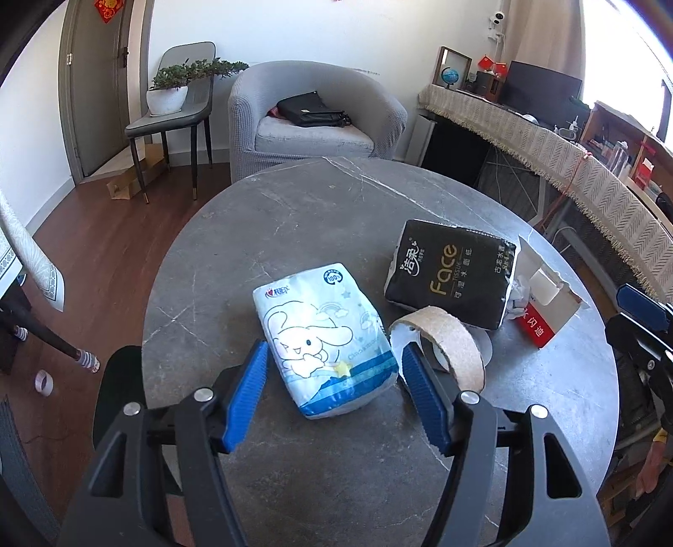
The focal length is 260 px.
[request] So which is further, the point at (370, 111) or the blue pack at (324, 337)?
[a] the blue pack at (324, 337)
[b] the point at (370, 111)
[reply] b
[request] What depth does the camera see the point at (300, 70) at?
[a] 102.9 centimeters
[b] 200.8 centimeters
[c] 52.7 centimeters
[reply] a
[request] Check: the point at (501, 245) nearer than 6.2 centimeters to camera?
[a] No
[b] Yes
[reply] a
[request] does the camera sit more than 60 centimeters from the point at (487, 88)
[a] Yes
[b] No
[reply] a
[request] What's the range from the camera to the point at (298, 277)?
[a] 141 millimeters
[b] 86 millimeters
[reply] a
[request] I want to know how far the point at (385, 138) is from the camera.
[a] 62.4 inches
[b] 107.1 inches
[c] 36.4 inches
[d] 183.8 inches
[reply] c
